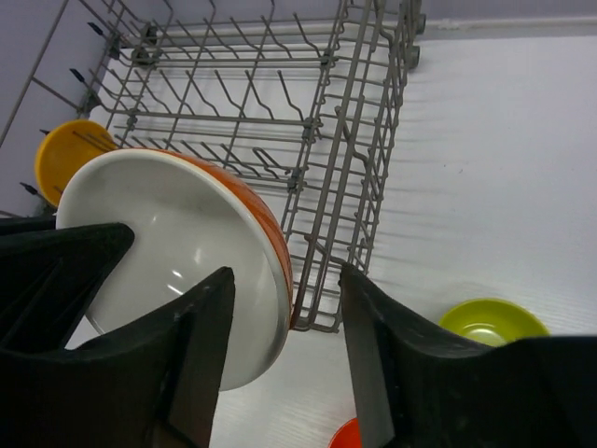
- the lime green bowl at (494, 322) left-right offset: right by 0.209m
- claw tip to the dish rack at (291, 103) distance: 0.415m
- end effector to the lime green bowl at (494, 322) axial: 0.087m
